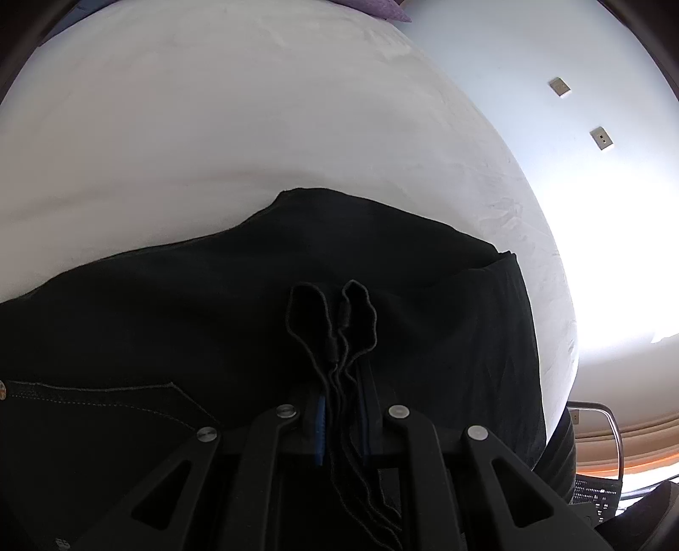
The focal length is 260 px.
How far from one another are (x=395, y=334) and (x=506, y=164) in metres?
0.486

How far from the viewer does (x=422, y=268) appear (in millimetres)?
172

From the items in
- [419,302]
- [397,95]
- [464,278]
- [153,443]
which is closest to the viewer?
[153,443]

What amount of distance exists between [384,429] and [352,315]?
0.062 m

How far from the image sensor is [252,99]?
6.42 inches

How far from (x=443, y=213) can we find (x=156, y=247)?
0.231 metres

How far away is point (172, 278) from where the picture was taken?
0.338 feet

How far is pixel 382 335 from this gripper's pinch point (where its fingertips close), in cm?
2.5

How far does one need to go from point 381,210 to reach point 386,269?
0.151 ft

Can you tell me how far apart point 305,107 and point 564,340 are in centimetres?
48.0

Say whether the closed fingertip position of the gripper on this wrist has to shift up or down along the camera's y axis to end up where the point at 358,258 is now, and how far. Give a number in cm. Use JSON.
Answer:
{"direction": "up", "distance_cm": 5.4}

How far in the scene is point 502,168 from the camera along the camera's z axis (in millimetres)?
378

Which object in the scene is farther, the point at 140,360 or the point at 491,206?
the point at 491,206

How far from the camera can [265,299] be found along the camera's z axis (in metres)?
0.119

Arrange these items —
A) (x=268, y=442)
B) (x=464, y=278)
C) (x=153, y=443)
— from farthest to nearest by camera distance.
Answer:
(x=464, y=278)
(x=153, y=443)
(x=268, y=442)

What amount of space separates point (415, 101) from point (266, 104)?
0.811ft

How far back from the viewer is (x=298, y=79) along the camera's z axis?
0.198 metres

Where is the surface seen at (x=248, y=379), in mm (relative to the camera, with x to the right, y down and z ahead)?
(-42, 40, 110)

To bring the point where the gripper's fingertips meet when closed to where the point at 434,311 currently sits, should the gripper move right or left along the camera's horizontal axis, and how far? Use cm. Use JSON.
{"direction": "right", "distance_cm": 6.0}

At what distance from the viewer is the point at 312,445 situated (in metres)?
0.066

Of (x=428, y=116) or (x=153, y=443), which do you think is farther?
(x=428, y=116)

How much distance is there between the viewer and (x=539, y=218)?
391 mm

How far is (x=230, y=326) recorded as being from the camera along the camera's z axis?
112 mm

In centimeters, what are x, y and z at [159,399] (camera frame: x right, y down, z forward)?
(-8.2, 4.9, 9.1)

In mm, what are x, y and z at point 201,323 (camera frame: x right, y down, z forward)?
(-63, 15, 107)

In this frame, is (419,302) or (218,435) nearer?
(218,435)

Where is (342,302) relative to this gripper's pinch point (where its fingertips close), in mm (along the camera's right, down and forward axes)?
(1, -29, -6)
